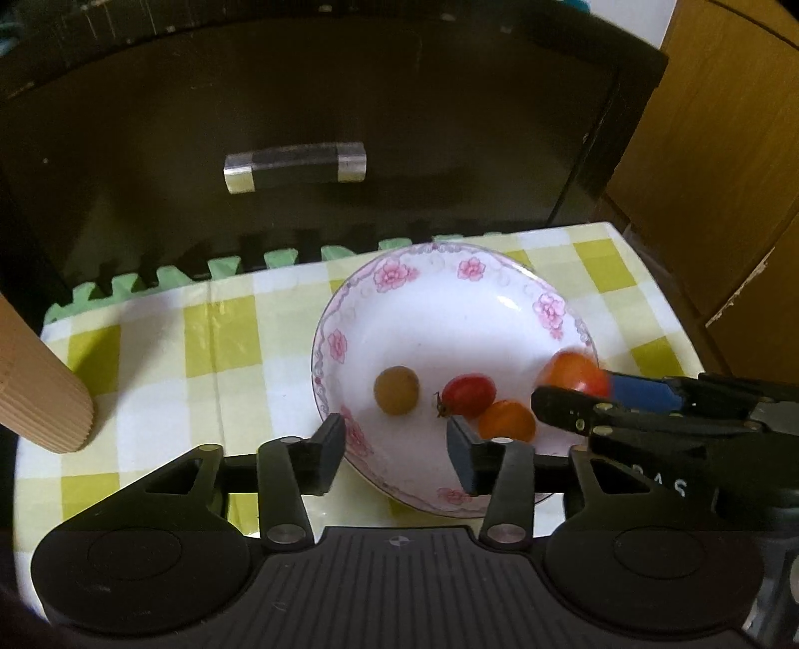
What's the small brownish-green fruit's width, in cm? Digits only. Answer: 2.8
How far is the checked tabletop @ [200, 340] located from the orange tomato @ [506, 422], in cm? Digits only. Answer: 20.5
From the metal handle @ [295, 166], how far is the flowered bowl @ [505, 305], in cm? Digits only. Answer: 17.3
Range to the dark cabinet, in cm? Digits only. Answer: 18.6
